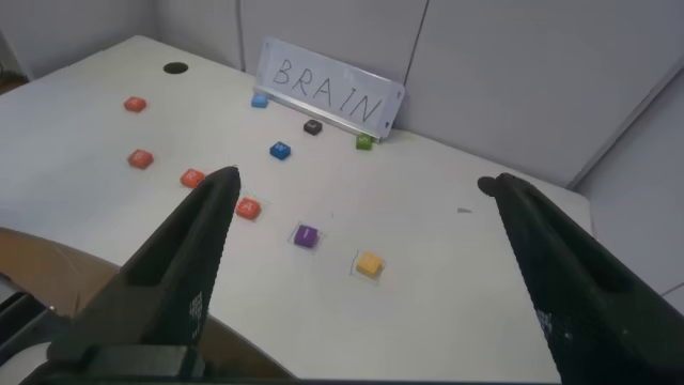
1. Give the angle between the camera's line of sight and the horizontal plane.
around 47 degrees
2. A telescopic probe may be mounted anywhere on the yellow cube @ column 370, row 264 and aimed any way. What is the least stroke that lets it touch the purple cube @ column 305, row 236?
around 2.9 in
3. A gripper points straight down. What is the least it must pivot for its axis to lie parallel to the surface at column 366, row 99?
around 29 degrees
